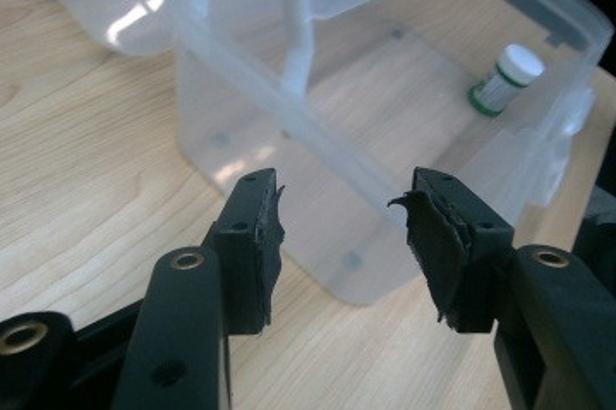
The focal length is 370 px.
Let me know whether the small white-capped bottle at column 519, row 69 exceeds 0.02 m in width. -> yes
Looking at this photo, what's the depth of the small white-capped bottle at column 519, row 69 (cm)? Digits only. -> 32.6
